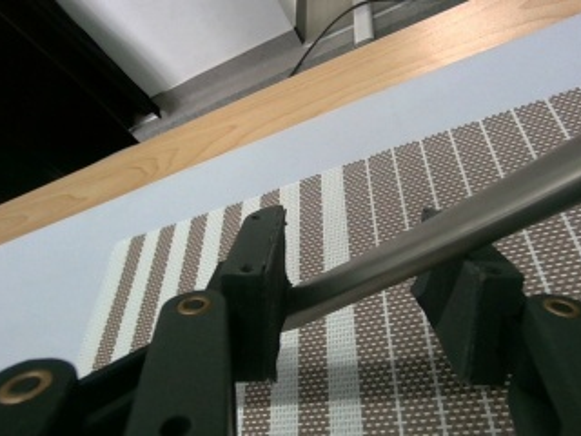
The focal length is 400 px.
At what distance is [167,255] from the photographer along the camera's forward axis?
218mm

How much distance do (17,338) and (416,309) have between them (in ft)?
0.788

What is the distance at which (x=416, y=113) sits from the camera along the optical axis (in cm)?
18.3

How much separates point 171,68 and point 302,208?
177.8 cm

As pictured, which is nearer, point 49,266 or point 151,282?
point 151,282

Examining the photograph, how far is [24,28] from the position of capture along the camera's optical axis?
4.938ft

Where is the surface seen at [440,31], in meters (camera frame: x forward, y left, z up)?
(0.238, -0.093, 0.116)

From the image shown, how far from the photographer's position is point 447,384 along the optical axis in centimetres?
11.5

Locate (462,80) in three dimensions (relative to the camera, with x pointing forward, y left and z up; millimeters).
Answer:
(180, -81, 65)

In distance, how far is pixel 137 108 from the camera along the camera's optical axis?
187.7cm

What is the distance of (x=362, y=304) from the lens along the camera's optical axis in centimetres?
14.4

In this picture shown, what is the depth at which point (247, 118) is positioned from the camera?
29.4 cm

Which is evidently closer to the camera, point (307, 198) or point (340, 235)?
point (340, 235)

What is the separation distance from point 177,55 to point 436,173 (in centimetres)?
177.0

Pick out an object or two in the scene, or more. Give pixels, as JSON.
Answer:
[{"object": "metal utensil handle", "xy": [516, 195]}]

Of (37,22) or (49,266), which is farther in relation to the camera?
(37,22)

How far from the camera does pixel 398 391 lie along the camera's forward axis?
121 millimetres

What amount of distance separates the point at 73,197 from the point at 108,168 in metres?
0.041
